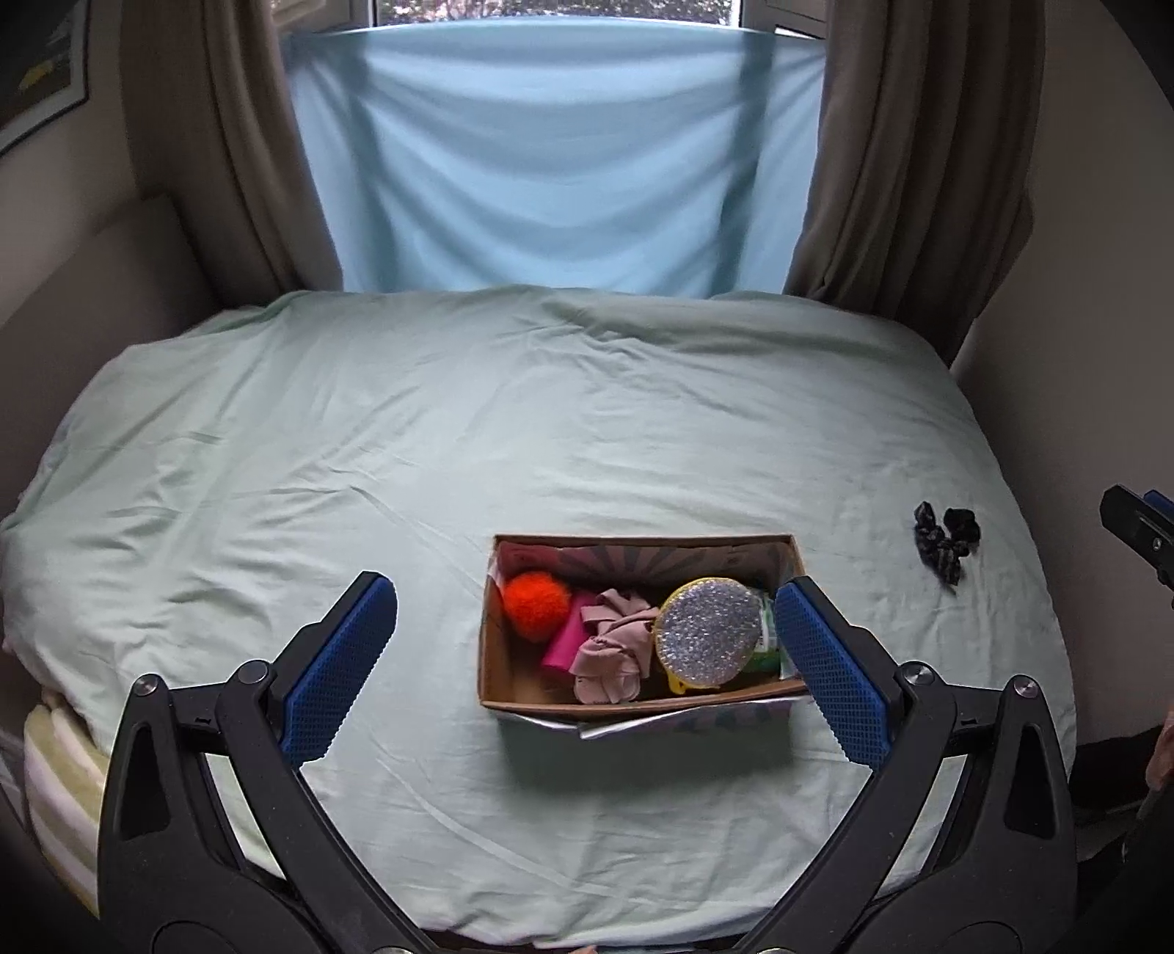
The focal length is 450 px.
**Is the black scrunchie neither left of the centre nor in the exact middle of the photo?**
Yes.

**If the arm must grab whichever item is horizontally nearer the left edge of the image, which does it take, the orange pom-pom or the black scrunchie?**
The orange pom-pom.

